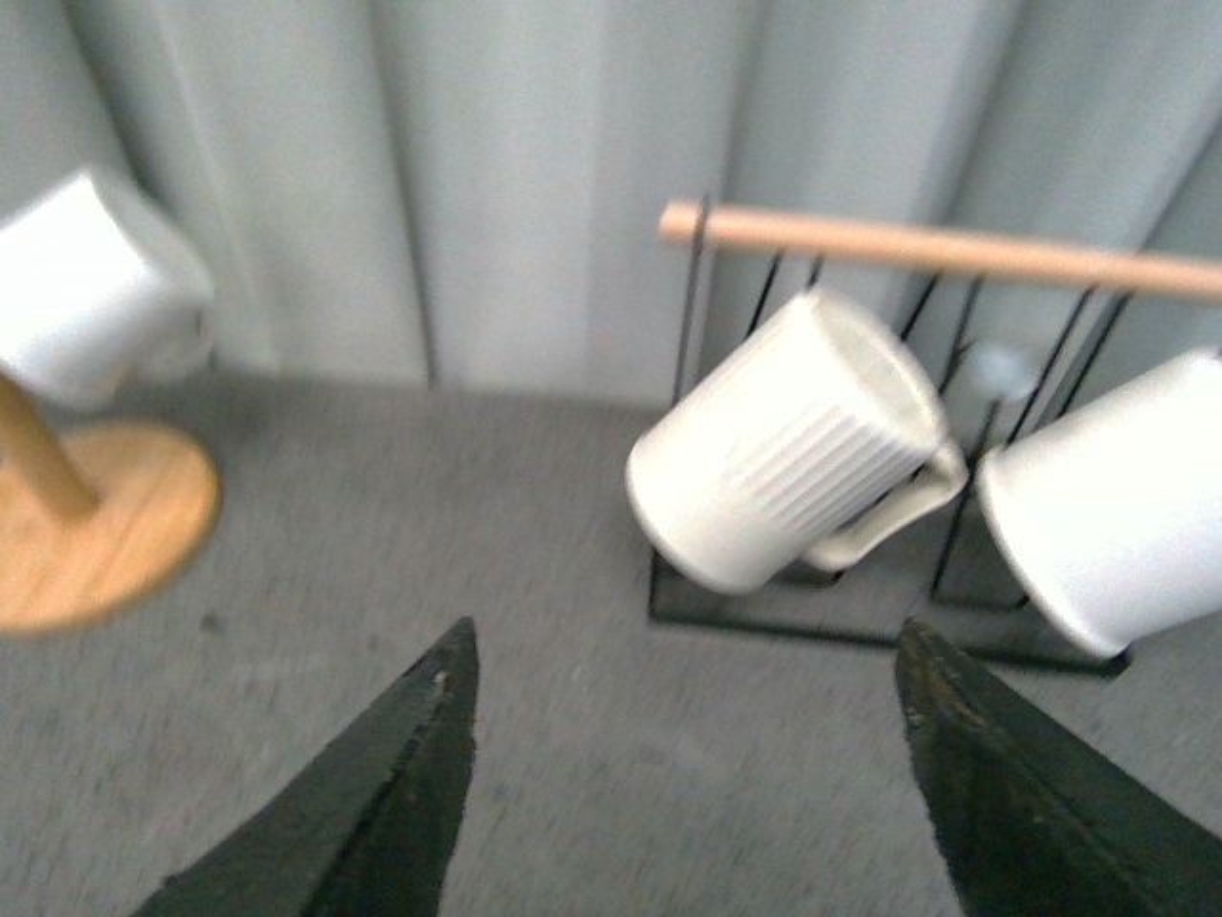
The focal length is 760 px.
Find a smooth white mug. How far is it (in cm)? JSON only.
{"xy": [104, 285], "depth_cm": 28.3}
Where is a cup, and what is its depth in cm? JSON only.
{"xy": [753, 478], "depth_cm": 26.8}
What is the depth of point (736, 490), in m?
0.273
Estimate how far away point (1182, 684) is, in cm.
35.0
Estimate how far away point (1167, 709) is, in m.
0.341
